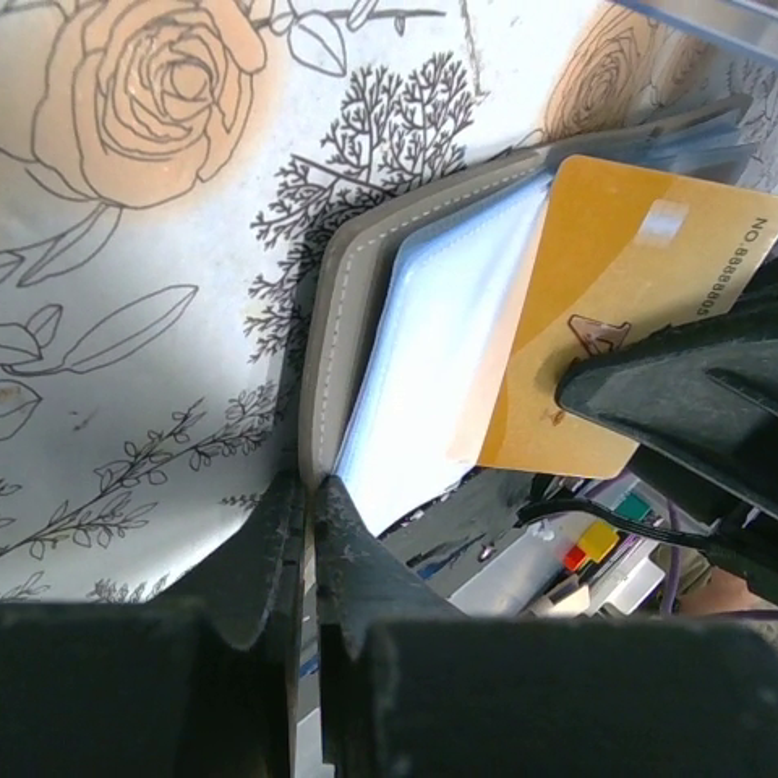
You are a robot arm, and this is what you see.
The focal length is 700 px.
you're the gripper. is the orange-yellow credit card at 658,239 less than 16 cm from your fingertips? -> yes
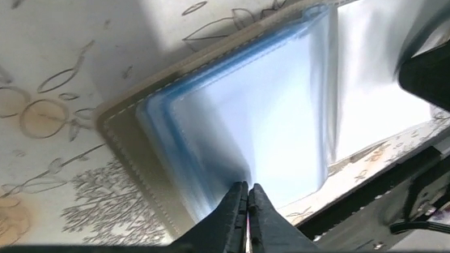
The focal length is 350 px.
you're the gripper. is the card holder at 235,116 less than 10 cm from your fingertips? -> yes
